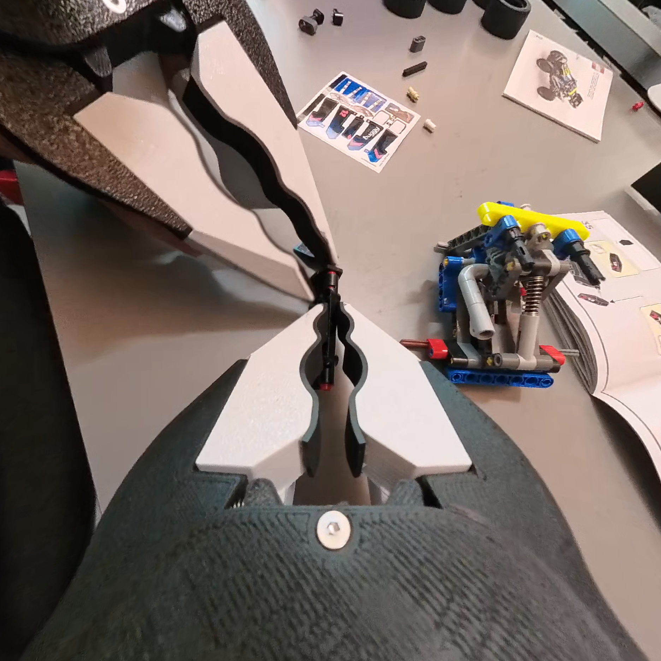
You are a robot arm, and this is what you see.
Let me know the depth of the sticker sheet seen at 358,120. Use a full sentence. Answer: The sticker sheet seen at 358,120 appears at a camera distance of 9 inches.
Going by depth from the camera, is the point at 541,387 the nearer one relative to the point at 263,430? Return a boolean. Answer: false
Between the point at 0,68 and the point at 4,516, which is at greater depth? Use a full sentence. Answer: Measured from the camera, the farther of the point at 0,68 and the point at 4,516 is the point at 4,516.
is the point at 531,261 nearer to camera compared to the point at 529,502
Return a boolean. Answer: false
Give me the range from the camera to the point at 43,409. Use a full sentence. Answer: Seen from the camera, the point at 43,409 lies at a depth of 5 inches.
